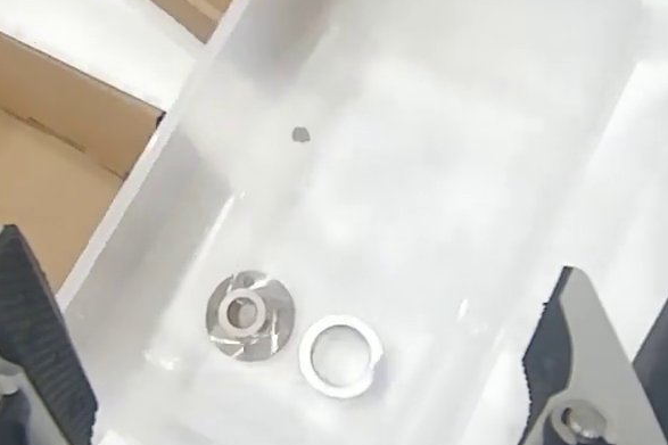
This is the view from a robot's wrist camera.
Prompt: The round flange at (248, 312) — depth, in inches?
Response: That's 13.5in.

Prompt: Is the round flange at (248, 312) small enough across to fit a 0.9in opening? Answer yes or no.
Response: No.

